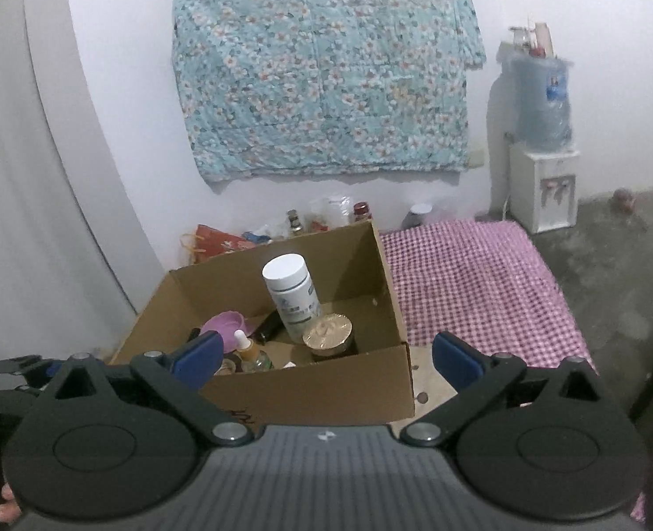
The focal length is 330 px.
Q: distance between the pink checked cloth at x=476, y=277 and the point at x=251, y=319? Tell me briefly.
Best guess: 32 cm.
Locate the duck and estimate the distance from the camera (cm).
I can't see the duck here.
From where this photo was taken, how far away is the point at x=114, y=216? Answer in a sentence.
The point at x=114, y=216 sits about 98 cm away.
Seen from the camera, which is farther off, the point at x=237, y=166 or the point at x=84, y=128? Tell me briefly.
Farther: the point at x=237, y=166
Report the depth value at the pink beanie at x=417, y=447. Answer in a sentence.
I'd need a view that shows the pink beanie, and this one doesn't.
